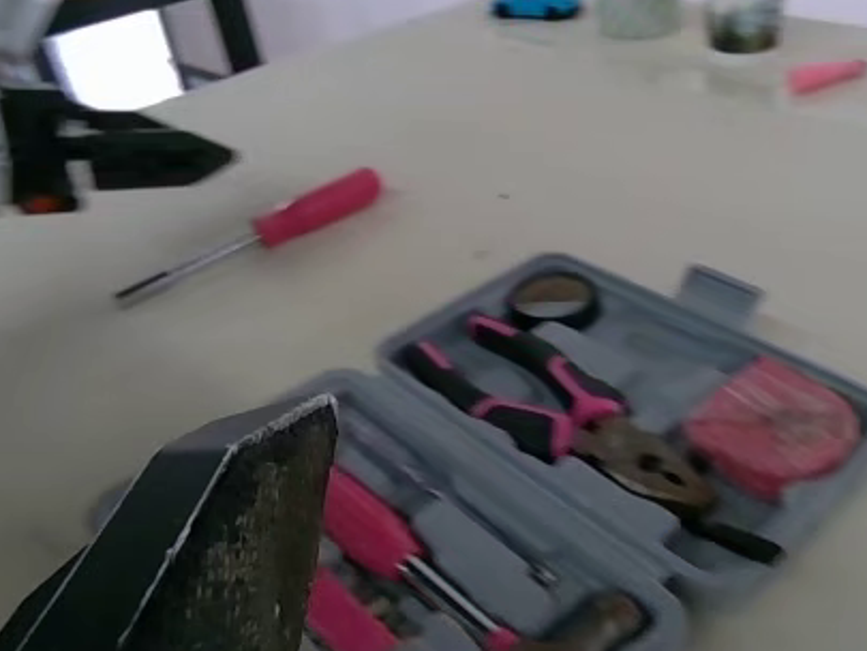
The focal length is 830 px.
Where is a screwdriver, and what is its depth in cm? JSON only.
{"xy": [352, 193], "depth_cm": 53.1}
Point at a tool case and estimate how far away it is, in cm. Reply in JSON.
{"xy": [527, 532], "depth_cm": 29.3}
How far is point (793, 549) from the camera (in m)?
0.290
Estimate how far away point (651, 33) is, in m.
0.778
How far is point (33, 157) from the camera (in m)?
0.379
